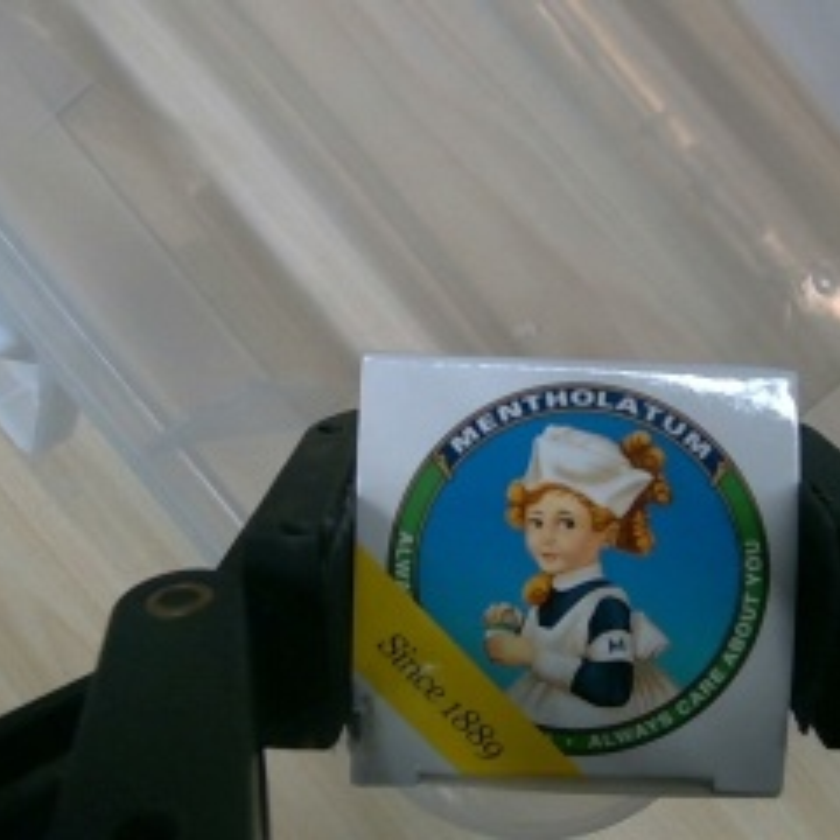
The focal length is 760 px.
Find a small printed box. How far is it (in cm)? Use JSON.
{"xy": [579, 484], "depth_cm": 8.1}
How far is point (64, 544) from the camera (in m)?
0.231
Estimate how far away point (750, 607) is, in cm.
8.1
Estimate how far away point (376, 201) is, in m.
0.227
